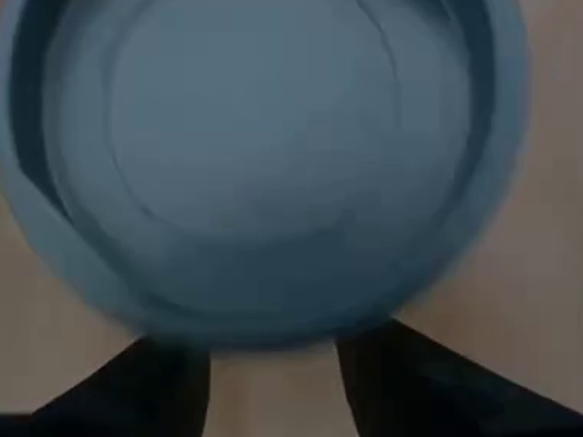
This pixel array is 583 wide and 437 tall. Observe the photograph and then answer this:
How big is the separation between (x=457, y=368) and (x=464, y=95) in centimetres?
3.9

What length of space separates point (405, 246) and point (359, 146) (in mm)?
15

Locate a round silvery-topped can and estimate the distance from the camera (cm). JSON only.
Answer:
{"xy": [256, 141], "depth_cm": 7.2}

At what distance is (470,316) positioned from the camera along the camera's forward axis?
143mm

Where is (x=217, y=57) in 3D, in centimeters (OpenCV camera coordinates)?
(-1.1, -2.4, 7.3)

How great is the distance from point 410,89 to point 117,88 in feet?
0.139

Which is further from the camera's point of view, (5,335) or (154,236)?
(5,335)

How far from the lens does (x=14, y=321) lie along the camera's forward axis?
14.0 centimetres

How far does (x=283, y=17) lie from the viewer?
7.4 centimetres

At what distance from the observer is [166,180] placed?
7.1 centimetres

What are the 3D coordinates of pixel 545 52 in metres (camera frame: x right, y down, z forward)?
(0.070, -0.046, 0.149)

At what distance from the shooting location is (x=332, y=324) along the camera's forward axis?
0.068m

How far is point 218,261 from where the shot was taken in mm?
69

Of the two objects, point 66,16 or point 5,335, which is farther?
point 5,335

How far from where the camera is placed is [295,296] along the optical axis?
2.70 inches

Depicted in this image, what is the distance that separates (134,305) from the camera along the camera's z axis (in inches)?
2.55

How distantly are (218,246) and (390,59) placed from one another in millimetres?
36
